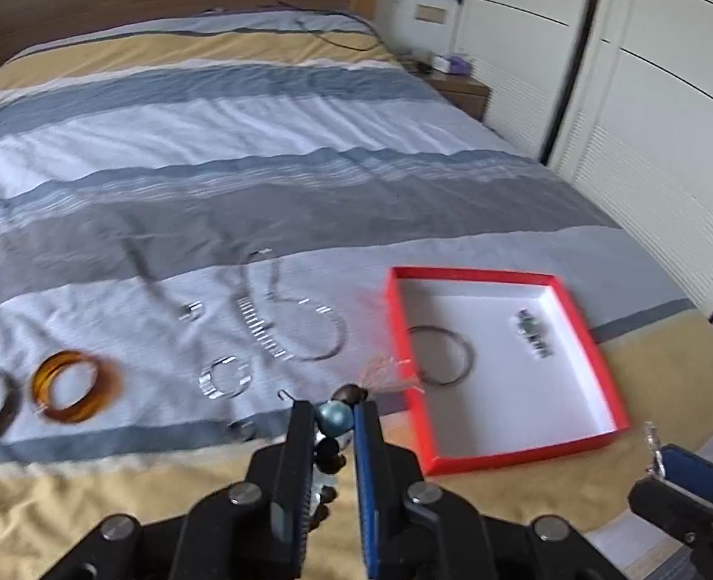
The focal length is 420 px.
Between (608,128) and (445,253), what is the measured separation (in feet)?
3.85

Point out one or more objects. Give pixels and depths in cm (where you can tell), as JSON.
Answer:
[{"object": "red box", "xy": [502, 279], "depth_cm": 44.1}, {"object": "beaded bracelet", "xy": [333, 421]}]

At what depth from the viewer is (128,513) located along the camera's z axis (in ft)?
0.75

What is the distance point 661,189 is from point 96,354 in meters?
1.46

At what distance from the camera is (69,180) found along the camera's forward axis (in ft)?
1.69

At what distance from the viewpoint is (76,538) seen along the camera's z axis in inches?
7.89

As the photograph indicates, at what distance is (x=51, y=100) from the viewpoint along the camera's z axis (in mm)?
802

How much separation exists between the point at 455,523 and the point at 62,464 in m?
0.31

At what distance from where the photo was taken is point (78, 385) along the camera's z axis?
292mm

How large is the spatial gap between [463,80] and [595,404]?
1721mm

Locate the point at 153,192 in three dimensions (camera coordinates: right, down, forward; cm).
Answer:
(-27.6, -13.6, 51.3)

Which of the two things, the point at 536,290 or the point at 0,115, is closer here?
the point at 536,290

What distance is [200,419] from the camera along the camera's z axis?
301 millimetres

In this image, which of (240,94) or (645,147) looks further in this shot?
(645,147)

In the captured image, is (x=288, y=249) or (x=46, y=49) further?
(x=46, y=49)

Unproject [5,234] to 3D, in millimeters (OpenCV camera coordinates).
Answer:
(-471, -80, 413)

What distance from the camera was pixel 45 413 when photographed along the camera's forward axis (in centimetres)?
26.5

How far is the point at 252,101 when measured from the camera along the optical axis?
826 mm
